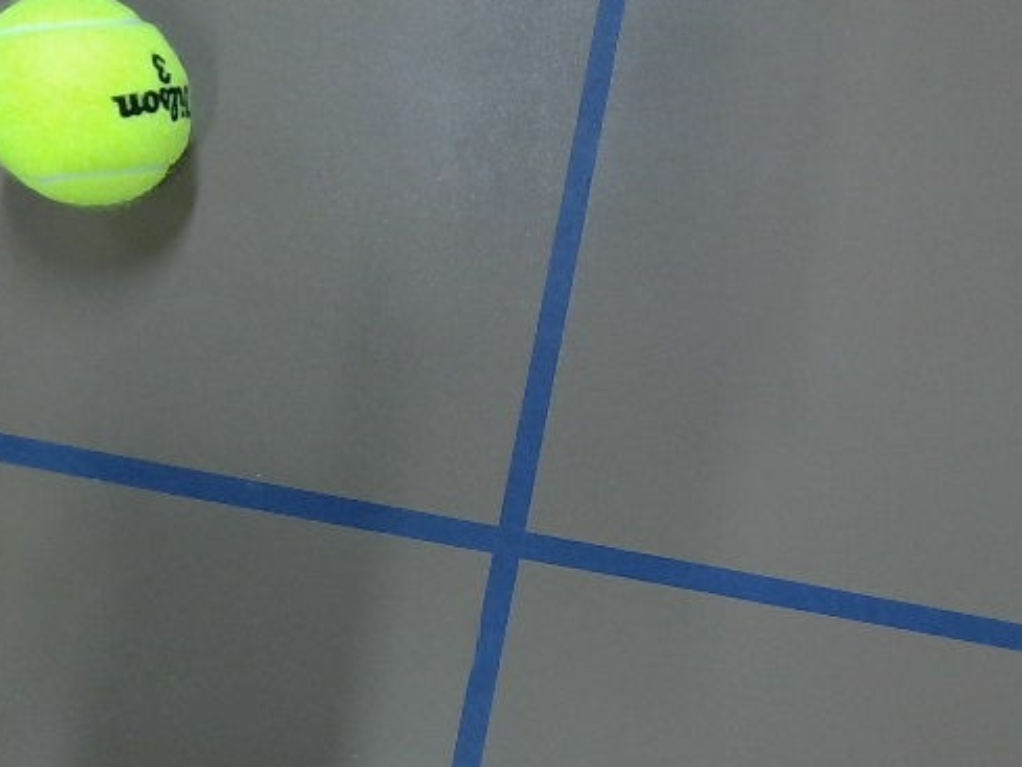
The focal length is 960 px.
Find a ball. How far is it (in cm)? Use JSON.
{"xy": [76, 84], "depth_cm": 29.7}
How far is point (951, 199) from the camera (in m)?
0.382
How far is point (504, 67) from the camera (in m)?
0.374
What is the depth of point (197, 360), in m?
0.353
